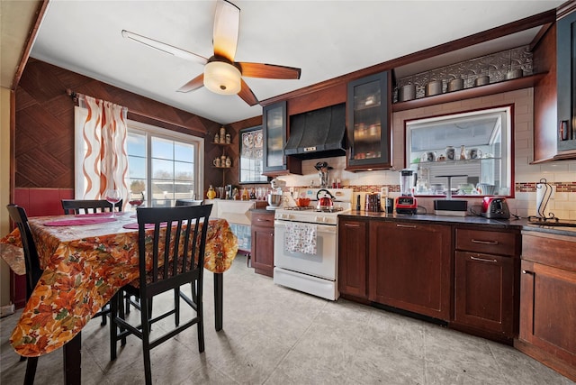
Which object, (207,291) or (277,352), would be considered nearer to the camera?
(277,352)

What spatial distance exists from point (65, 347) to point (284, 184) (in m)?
2.81

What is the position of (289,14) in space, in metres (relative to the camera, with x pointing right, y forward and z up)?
(0.01, 1.72, 1.41)

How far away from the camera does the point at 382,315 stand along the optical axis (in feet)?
6.71

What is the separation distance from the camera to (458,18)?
174cm

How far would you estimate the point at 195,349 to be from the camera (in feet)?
5.16

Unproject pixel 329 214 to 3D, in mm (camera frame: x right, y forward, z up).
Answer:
(455, 2350, -235)

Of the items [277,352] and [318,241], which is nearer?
[277,352]

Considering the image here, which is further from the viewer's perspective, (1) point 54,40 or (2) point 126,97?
(2) point 126,97

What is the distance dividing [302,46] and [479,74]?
1765 millimetres

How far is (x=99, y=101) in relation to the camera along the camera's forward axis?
2.62 m

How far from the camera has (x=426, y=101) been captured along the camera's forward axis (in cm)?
229

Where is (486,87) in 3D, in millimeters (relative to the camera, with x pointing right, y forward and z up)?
(1843, 2008, 978)

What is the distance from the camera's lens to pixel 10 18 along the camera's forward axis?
1278 mm

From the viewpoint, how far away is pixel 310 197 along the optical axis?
3127 millimetres

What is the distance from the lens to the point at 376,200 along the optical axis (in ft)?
8.62

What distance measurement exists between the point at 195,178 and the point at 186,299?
109 inches

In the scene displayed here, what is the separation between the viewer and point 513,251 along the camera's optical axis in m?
1.59

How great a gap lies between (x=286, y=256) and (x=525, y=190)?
2.43 metres

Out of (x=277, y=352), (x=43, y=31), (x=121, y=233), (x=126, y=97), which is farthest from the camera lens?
(x=126, y=97)

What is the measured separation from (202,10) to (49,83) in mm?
2029

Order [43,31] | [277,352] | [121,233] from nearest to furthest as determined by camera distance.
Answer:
[121,233] → [277,352] → [43,31]

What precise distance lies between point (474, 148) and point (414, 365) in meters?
2.12
